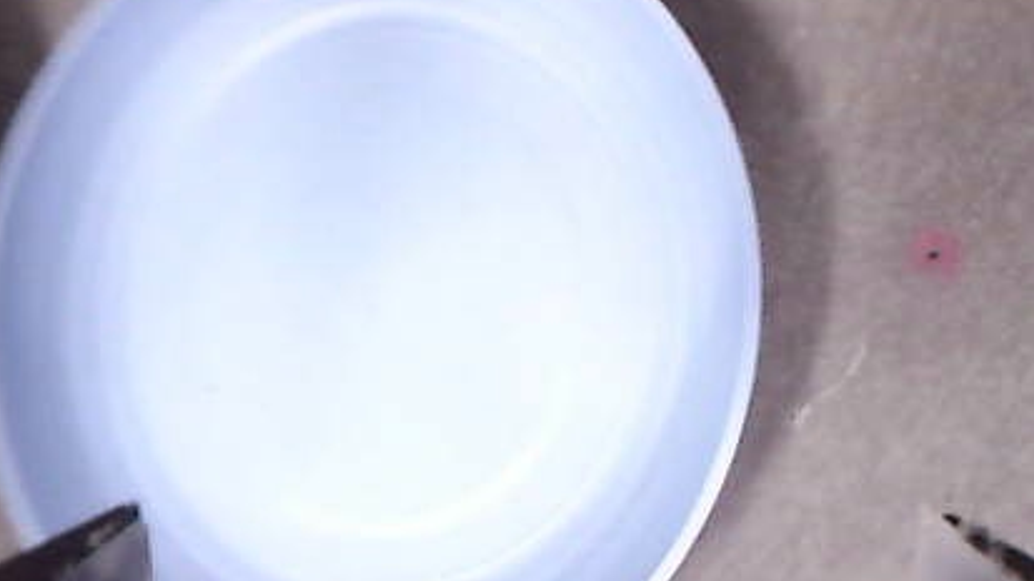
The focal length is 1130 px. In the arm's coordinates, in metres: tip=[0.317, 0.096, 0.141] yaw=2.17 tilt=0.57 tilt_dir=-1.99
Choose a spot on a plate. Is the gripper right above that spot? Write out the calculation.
Plate: at (366, 261)
Going straight down, the gripper lands at: (736, 492)
Offset right in the image ≈ -0.094 m
Offset up in the image ≈ 0.056 m
Image right, in the arm's axes = (cos(yaw), sin(yaw)) = (cos(2.17), sin(2.17)) = (-0.564, 0.826)
Image up, in the arm's axes = (-sin(yaw), cos(yaw)) = (-0.826, -0.564)
Move = offset right × image right + offset up × image up = -0.094 × (-0.564, 0.826) + 0.056 × (-0.826, -0.564) = (0.007, -0.109) m
Goal = tip + move = (0.317, 0.096) + (0.007, -0.109) = (0.324, -0.013) m
Distance to move = √(0.007² + (-0.109)²) = 0.109 m
Lined up (within 0.02 m)? 0.109 ≥ 0.02, so no
